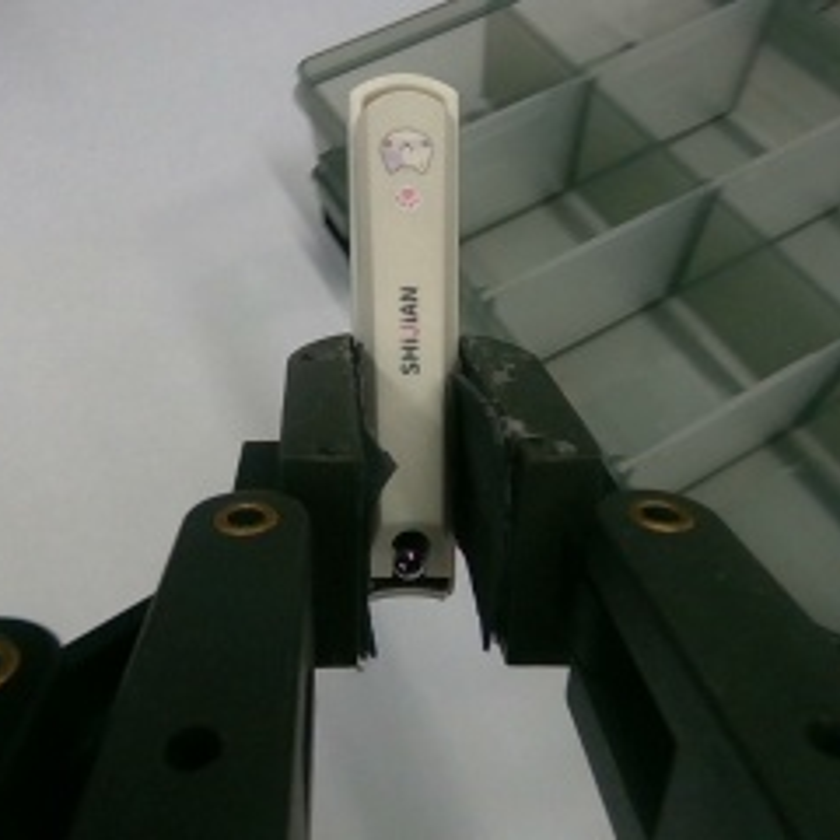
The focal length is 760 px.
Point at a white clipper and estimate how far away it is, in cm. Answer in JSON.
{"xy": [400, 106], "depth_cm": 8.9}
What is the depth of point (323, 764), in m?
0.16
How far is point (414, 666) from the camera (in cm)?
17.0
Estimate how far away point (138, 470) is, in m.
0.20
